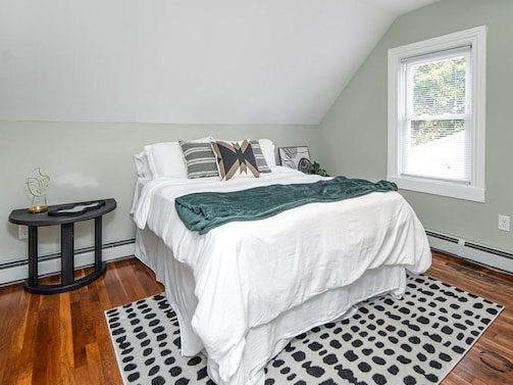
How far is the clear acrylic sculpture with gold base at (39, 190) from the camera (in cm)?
267.4
